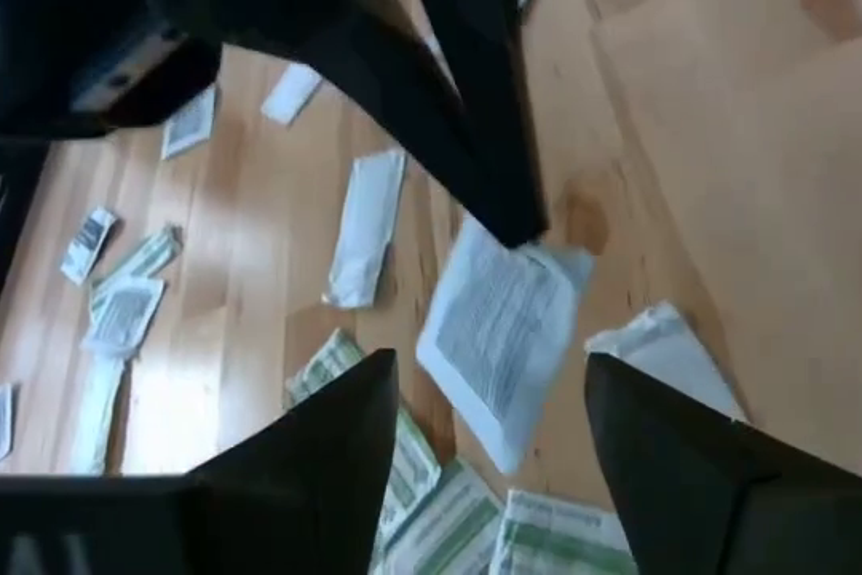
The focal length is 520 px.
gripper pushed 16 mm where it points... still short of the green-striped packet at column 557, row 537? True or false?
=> True
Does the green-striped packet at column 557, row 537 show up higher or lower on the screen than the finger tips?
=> Lower
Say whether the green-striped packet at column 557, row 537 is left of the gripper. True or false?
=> False
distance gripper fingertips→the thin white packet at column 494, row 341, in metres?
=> roughly 0.009 m
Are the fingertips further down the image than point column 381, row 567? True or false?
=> False
